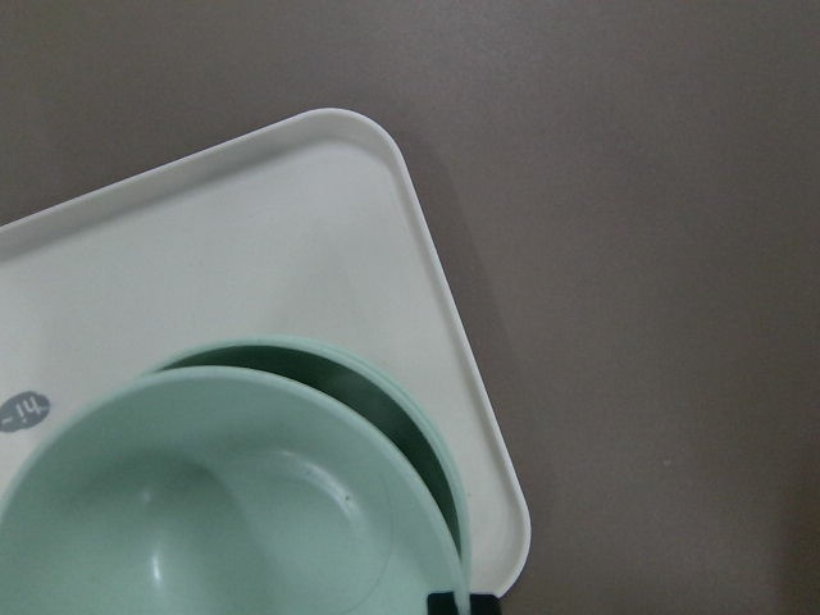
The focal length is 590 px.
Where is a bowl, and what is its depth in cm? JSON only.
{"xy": [214, 490], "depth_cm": 21.1}
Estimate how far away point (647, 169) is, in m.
0.26
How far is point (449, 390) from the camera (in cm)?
25.7
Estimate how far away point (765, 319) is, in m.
0.25
